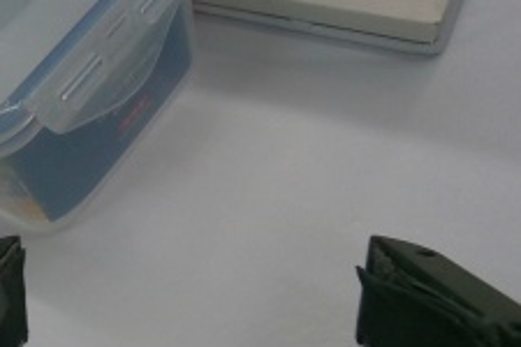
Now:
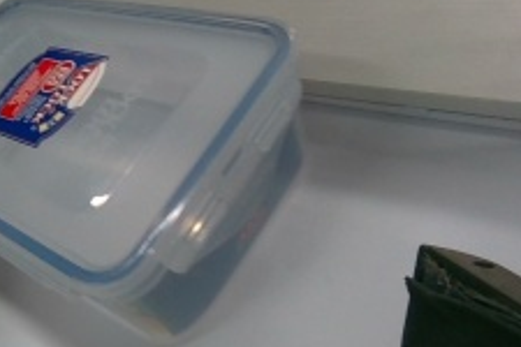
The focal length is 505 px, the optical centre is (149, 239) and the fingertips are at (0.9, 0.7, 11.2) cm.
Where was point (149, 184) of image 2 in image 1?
[27, 42]
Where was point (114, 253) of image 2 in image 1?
out of view
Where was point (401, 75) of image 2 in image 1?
out of view
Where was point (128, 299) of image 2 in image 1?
out of view
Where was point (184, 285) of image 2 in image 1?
[61, 162]
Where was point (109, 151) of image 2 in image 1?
out of view
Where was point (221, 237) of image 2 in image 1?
[101, 108]
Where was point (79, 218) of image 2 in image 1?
out of view
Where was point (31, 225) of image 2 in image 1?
out of view
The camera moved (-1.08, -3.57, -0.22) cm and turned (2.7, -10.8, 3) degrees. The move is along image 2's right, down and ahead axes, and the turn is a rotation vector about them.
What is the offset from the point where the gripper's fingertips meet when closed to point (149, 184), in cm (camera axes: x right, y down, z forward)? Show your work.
Match in image 1: (27, 42)
Lens distortion: small
Without the rotation = (27, 42) rotated by (-2.7, 10.8, -3) degrees = (117, 78)
Parallax in y = 78 - 184 = -106 px
Pixels from centre = 78 - 239 = -161 px
Depth = (focal length * move down - pixels from centre * move ahead) / parallax = (505 * (-3.57) - (-161) * (-0.22)) / (-106) = (-1802.85 - 35.42) / (-106) = -1838.27 / (-106) = 17.3 cm
Right of the camera = (x - centre x) * depth / focal length = (149 - 149) * 17.3 / 505 = 0.0 cm
Down from the camera = (y - centre y) * depth / focal length = (184 - 239) * 17.3 / 505 = -1.9 cm
Offset = (right, down, depth) - fingertips = (0.0, -1.9, 17.3) - (0.9, 0.7, 11.2) = (-0.9, -2.6, 6.1) cm
Would closing now pinch that exact spot? no
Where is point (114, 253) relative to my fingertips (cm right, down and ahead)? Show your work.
Match in image 1: out of view, so can't triangulate
Estimated depth ~ 16.1 cm
Right of the camera = (x - centre x) * depth / focal length = (114 - 149) * 16.1 / 505 = -1.1 cm
Down from the camera = (y - centre y) * depth / focal length = (253 - 239) * 16.1 / 505 = 0.4 cm
Offset = (right, down, depth) - fingertips = (-1.1, 0.4, 16.1) - (0.9, 0.7, 11.2) = (-2.0, -0.3, 4.9) cm
Would closing now pinch that exact spot? no
